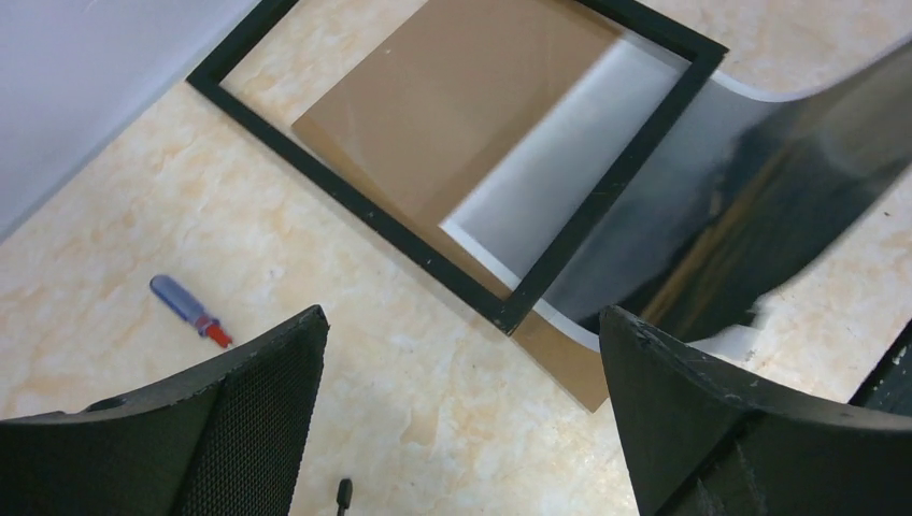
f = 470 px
Q: Which direction and how far sideways to align the fingertips with the screwdriver @ column 166, row 287? A rough figure will do.
A: 29 cm left
Q: How far in the gripper's pointing direction does the screwdriver @ column 166, row 287 lie beyond the fingertips? A rough figure will do.
A: 18 cm
